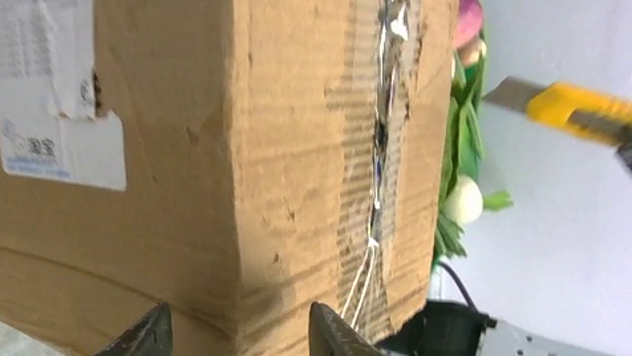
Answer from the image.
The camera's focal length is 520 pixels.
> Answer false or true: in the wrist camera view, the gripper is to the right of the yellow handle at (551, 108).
false
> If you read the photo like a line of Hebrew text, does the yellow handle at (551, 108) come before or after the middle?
before
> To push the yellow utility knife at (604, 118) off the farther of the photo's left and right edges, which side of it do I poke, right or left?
right
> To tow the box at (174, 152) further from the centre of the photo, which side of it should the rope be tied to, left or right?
left
